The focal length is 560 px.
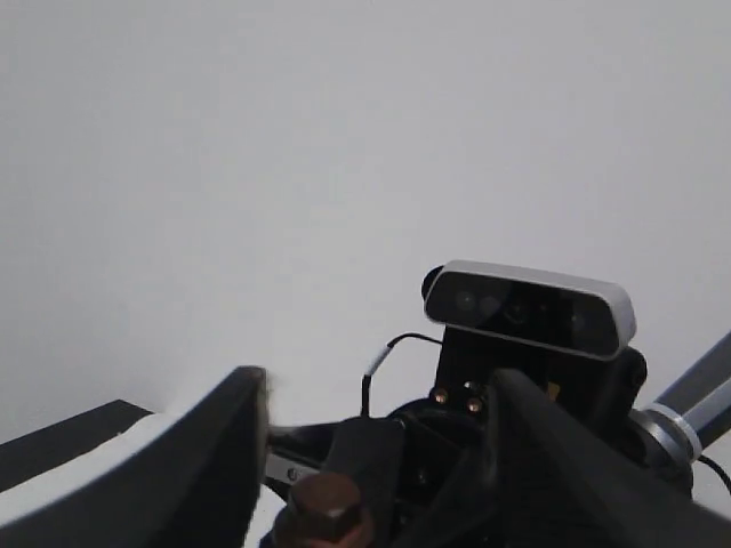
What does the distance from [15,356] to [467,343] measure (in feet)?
2.930

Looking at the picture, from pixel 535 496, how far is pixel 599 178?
603 mm

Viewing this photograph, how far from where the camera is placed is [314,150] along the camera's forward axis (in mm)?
713

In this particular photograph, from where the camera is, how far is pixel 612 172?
2.065 feet

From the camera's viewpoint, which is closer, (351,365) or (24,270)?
(351,365)

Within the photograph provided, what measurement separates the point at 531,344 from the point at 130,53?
0.716 m

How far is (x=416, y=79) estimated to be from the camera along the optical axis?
26.20 inches

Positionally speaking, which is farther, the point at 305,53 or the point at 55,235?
the point at 55,235

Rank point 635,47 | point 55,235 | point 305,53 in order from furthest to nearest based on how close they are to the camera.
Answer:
point 55,235, point 305,53, point 635,47

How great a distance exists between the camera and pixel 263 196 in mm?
742

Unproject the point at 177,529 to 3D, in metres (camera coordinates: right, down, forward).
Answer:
(-0.023, 0.034, 0.069)

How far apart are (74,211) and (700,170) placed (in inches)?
31.63

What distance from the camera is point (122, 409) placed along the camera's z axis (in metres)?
0.824

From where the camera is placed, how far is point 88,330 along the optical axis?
84.6cm

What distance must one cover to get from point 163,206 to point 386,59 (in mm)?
362

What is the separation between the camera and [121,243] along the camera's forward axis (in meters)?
0.808

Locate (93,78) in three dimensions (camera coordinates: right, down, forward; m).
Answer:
(-0.369, -0.231, 0.769)

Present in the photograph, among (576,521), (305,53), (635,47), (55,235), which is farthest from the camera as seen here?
(55,235)

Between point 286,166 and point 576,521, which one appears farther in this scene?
point 286,166

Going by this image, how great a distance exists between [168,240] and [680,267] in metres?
0.643

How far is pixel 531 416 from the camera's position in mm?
94

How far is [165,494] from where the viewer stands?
71mm

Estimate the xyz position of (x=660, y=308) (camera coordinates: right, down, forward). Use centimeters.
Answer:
(33.0, 6.7, 63.9)
